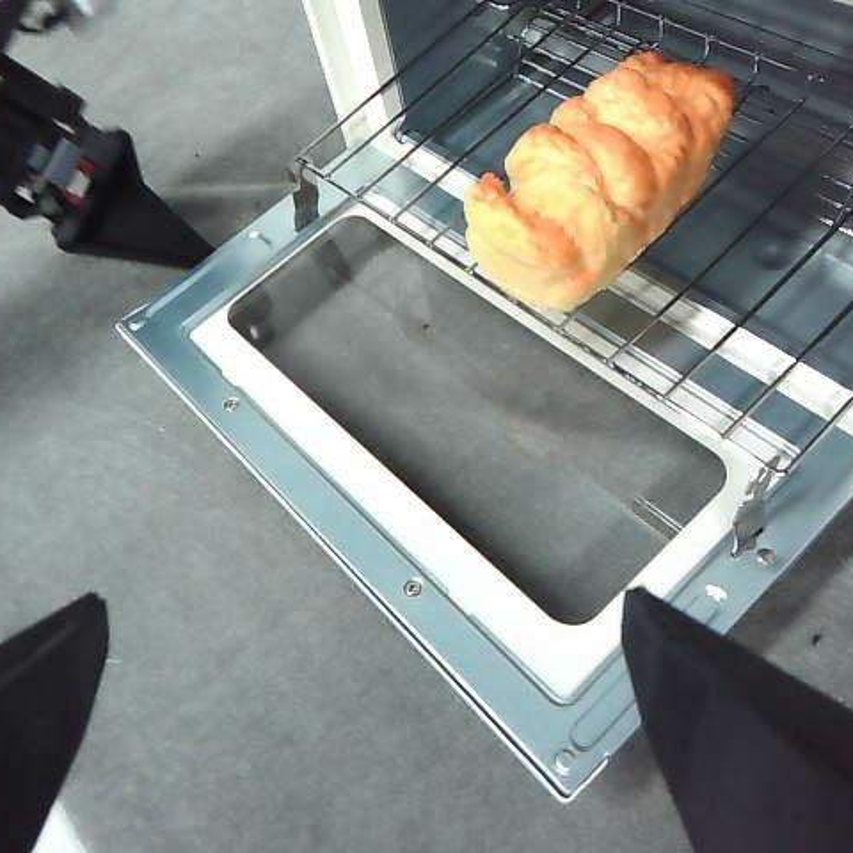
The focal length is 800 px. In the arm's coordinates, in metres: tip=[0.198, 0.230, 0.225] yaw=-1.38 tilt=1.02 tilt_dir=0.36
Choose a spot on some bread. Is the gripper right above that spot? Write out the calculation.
Bread: at (603, 164)
Where the gripper would land: (508, 837)
Error right in the picture: about 0.064 m
Error up in the picture: about 0.181 m
Picture right, in the arm's axes = (cos(yaw), sin(yaw)) = (cos(-1.38), sin(-1.38)) = (0.190, -0.982)
Picture up, in the arm's axes = (-sin(yaw), cos(yaw)) = (0.982, 0.190)
Move = error right * picture right + error up * picture up = 0.064 * (0.190, -0.982) + 0.181 * (0.982, 0.190) = (0.190, -0.028) m
Goal = tip + move = (0.198, 0.230) + (0.190, -0.028) = (0.388, 0.202) m
Distance to move = sqrt(0.190^2 + (-0.028)^2) = 0.192 m
Lined up (within 0.02 m)? 0.192 >= 0.02, so no
